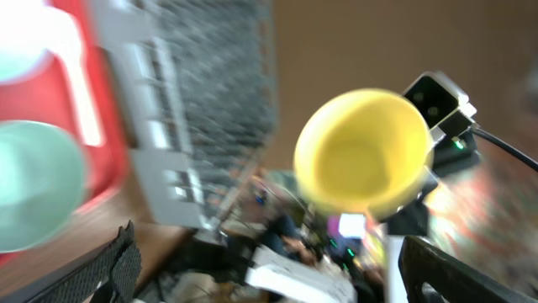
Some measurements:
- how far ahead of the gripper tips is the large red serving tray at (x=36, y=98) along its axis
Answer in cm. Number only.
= 21.5
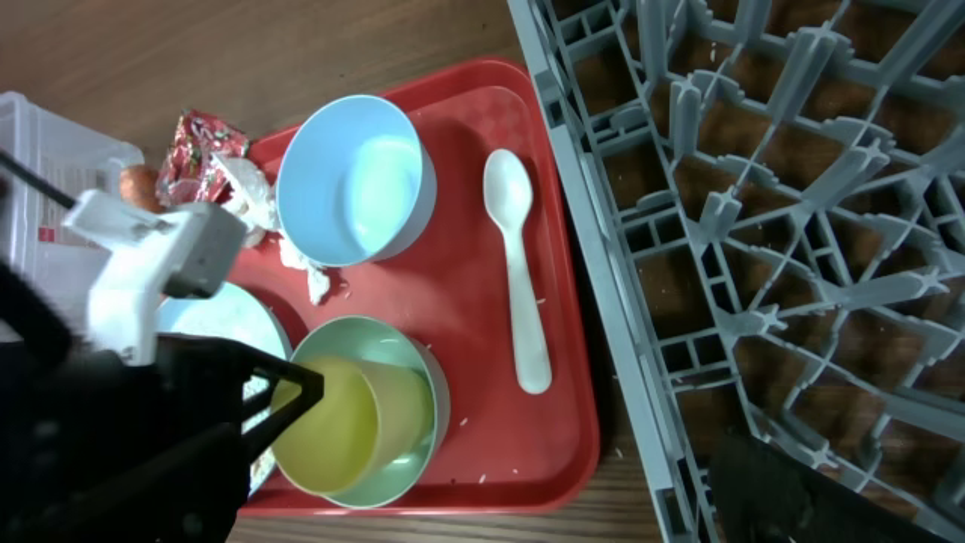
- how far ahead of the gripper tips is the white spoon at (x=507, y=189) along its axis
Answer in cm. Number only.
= 24.8
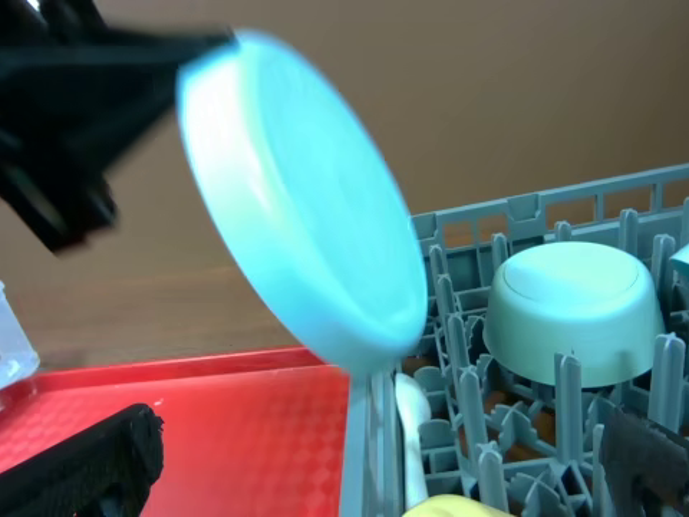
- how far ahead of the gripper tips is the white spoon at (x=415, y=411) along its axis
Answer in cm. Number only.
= 16.0
